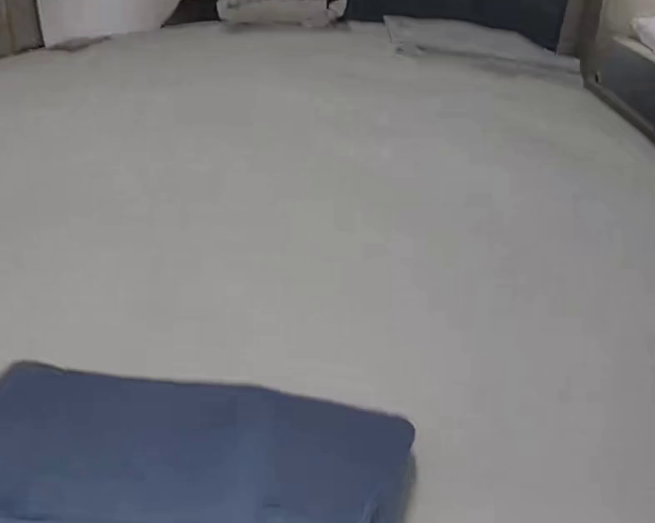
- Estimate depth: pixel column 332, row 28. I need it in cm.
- That's 81.1 centimeters.
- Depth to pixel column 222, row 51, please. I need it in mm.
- 662 millimeters from the camera.
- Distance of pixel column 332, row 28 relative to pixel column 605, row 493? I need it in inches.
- approx 33.2 inches
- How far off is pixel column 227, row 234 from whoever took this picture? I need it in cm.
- Estimated at 26.7 centimeters.
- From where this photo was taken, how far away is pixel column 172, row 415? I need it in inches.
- 6.2 inches.
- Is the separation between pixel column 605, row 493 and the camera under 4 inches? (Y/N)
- N
